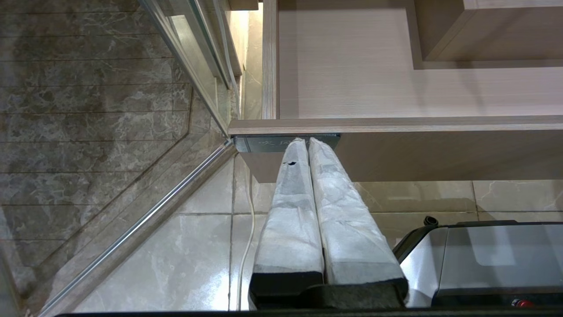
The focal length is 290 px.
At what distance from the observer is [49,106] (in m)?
0.720

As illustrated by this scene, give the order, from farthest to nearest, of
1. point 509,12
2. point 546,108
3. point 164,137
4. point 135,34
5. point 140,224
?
1. point 135,34
2. point 164,137
3. point 140,224
4. point 546,108
5. point 509,12

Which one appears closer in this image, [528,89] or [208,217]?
[528,89]

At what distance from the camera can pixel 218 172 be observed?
2.260 ft

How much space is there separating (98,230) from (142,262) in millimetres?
124

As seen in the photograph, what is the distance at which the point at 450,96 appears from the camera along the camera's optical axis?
0.453 m

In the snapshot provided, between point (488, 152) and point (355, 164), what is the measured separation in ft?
0.442

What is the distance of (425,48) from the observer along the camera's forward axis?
0.460m

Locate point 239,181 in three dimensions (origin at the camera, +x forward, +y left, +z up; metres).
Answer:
(0.685, 0.096, -0.041)

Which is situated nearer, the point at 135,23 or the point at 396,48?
the point at 396,48

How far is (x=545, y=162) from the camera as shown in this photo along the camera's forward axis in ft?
1.079

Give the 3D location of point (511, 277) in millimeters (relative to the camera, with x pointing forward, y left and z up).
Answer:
(398, -327, -159)

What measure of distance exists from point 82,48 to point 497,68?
953 millimetres

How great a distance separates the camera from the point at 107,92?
72.8 cm

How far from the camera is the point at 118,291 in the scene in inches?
24.29

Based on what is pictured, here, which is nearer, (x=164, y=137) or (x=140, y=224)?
(x=140, y=224)

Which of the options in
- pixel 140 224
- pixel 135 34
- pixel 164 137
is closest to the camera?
pixel 140 224

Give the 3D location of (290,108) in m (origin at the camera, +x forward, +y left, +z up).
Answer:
(0.455, -0.018, 0.088)

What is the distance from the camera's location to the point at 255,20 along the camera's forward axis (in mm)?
752

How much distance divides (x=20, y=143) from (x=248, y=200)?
0.574m

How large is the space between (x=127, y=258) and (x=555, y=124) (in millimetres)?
733

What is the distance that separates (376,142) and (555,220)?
2.210 ft

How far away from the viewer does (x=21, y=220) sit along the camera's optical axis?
2.143 feet
